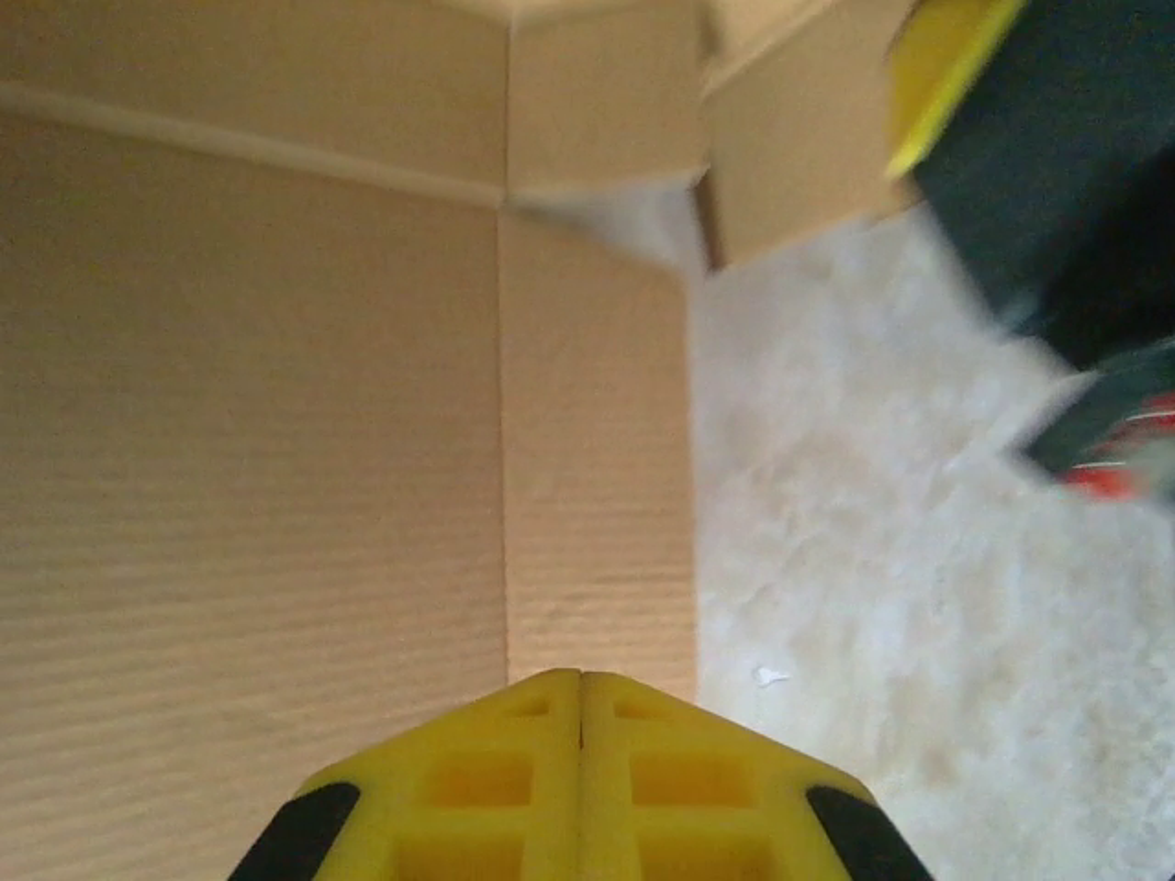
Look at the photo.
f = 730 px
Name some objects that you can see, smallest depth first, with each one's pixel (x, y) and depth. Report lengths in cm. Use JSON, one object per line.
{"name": "black plastic object", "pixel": [1052, 180], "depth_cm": 11.7}
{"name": "brown cardboard box", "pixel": [318, 445], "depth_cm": 16.3}

